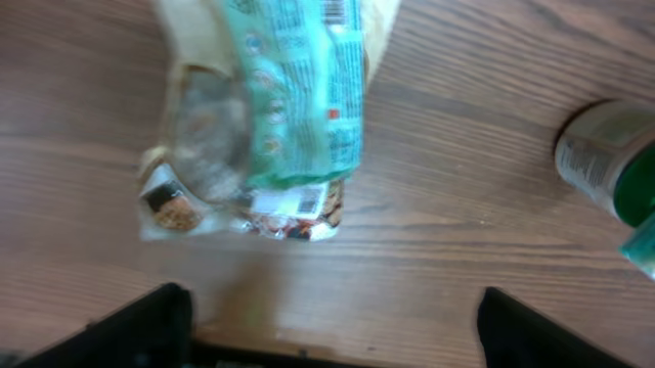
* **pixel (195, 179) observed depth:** 21.1 centimeters
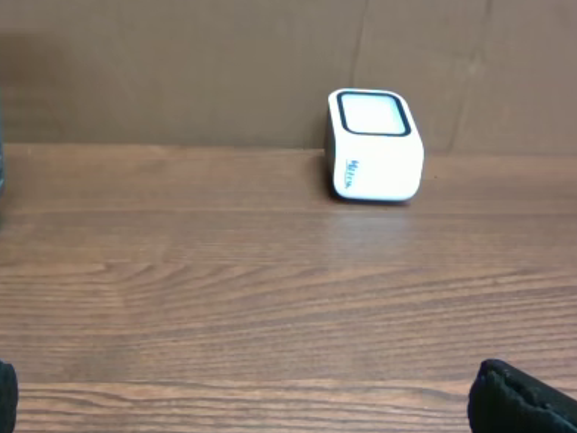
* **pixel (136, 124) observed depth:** 59.3 centimeters
